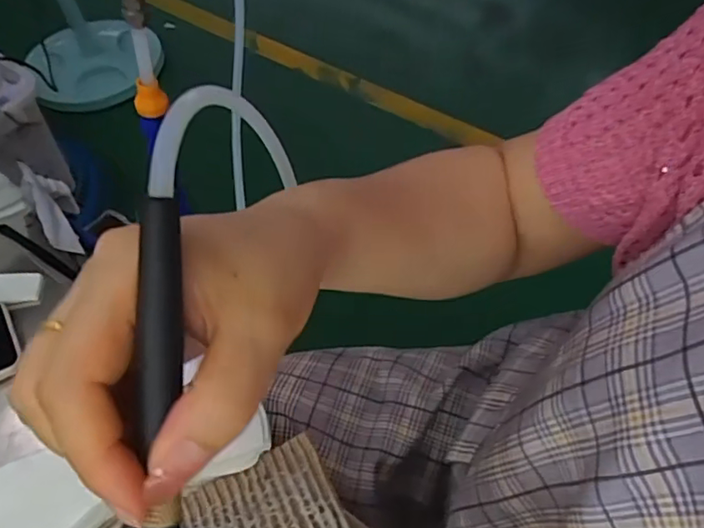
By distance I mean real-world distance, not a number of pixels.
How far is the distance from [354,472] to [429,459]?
0.074m

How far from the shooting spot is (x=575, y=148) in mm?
308

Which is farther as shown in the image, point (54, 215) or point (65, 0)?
point (65, 0)

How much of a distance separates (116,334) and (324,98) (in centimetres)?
167.2

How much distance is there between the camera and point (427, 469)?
1.685 ft

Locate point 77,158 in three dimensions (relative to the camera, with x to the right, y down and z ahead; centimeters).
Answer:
(-74.4, -28.8, 153.2)

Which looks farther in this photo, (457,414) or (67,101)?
(67,101)

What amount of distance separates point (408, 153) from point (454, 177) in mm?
1520

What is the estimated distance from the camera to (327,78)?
1838 millimetres

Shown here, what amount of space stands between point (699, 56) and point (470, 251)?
0.502 ft

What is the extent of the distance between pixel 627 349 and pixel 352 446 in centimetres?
28.5

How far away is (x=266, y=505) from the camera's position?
0.405 meters

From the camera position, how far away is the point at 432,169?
350 millimetres

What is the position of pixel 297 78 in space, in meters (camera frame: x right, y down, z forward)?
(-0.175, -0.588, 1.804)

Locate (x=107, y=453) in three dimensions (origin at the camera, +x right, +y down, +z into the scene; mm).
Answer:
(-69, 53, 161)

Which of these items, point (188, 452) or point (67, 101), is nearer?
point (188, 452)

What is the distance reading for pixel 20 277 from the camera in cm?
52.6

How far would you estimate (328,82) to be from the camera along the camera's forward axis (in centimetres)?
182.3

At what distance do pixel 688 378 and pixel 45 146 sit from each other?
1.349m

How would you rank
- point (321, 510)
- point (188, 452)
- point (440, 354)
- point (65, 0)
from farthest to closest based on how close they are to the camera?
point (65, 0) → point (440, 354) → point (321, 510) → point (188, 452)

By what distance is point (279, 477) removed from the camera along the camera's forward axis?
41.5 centimetres

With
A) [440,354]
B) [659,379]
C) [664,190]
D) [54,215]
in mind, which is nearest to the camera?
[659,379]

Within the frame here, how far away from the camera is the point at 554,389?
30.0cm
